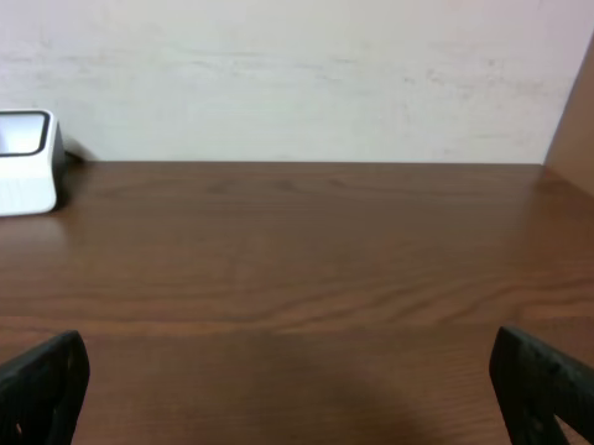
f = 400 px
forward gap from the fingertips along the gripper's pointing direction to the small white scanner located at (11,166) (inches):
13.0
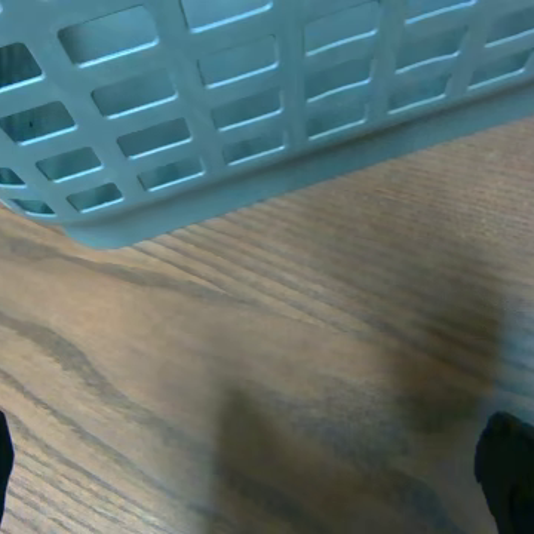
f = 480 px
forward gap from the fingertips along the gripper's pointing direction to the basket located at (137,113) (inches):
3.9
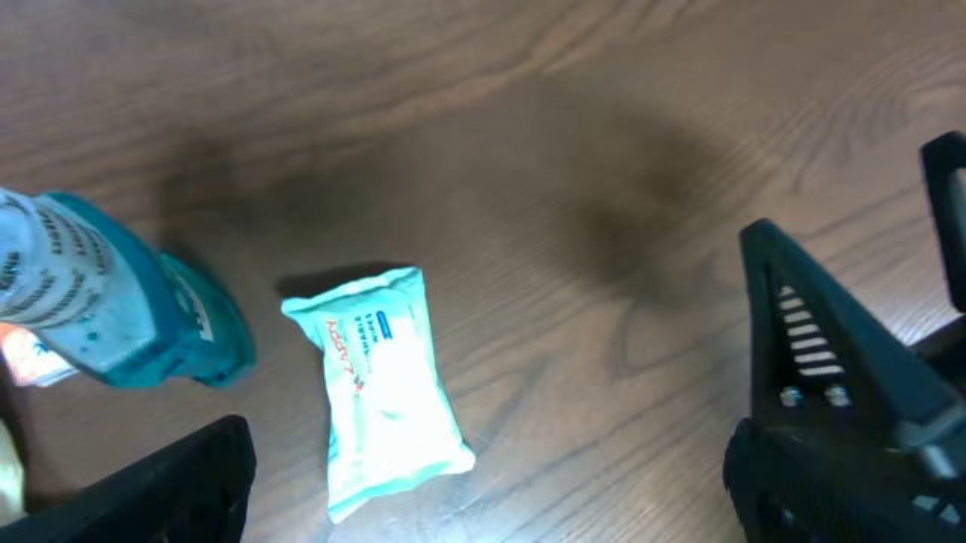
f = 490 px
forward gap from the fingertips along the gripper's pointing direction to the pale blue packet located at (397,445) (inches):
4.9
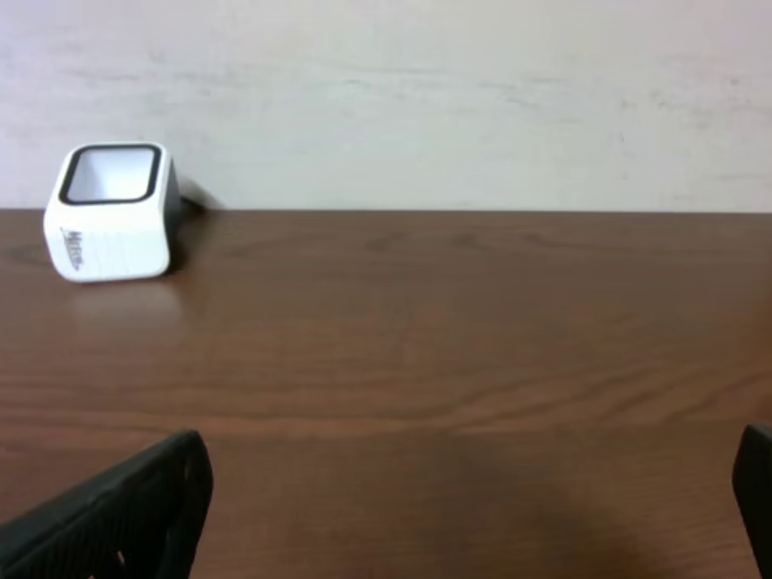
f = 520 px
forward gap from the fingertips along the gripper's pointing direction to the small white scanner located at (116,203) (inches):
13.5
